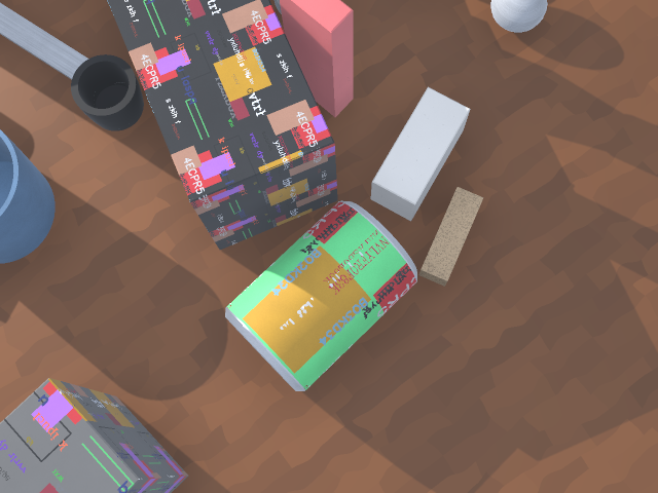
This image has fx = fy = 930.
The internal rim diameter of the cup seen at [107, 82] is 1.4 in.
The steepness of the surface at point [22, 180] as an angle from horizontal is 89 degrees.
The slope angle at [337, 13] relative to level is 1 degree.
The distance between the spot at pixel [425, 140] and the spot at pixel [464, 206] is 2.1 in.
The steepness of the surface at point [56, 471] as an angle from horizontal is 0 degrees.
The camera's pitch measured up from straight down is 13 degrees.
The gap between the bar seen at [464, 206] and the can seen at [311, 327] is 0.3 in.
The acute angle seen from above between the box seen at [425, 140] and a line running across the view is 60 degrees.
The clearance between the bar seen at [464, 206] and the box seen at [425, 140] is 0.7 in.
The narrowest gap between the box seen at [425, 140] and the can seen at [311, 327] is 0.8 in.
